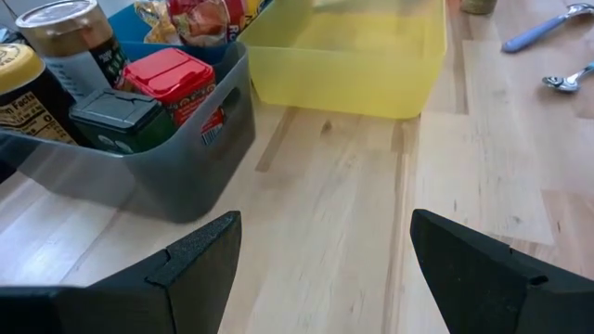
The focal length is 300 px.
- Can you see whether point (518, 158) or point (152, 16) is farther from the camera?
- point (152, 16)
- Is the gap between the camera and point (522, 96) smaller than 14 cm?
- no
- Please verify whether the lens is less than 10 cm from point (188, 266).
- yes
